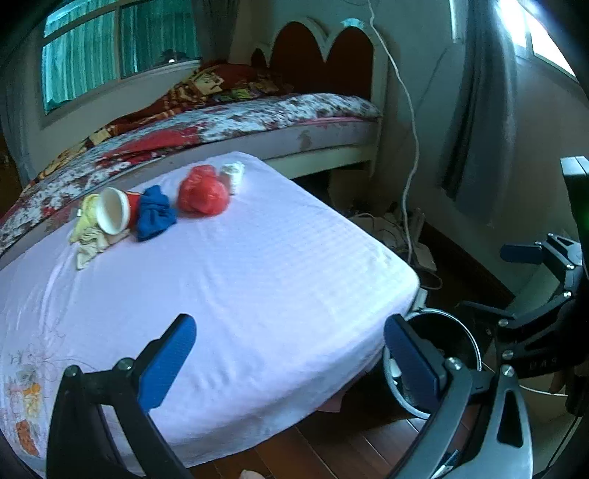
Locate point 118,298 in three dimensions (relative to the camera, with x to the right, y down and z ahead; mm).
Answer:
(-208, 57, 214)

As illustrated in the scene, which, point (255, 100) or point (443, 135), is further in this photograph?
point (255, 100)

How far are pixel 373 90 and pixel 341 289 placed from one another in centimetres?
100.7

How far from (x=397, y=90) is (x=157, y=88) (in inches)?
68.99

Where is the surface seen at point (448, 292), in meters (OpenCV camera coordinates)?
(0.621, 0.160, 0.708)

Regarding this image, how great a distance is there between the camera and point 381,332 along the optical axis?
0.22m

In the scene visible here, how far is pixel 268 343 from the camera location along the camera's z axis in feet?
0.59

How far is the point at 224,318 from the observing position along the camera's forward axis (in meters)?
0.20

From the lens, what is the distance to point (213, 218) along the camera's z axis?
1.053 feet

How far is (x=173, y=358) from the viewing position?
3.27 inches

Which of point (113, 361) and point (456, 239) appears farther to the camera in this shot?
point (456, 239)

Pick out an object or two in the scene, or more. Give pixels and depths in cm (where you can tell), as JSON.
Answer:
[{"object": "cloth-covered table", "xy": [257, 279], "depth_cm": 23.3}, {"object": "curtained window", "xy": [110, 48]}, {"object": "bed", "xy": [239, 122], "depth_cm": 58.3}]

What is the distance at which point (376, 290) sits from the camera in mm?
215

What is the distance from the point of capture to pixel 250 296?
218mm

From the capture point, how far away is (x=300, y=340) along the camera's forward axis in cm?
18.2

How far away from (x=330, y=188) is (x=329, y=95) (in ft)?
1.44

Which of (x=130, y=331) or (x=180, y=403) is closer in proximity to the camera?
(x=180, y=403)

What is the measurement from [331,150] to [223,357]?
85.0 cm
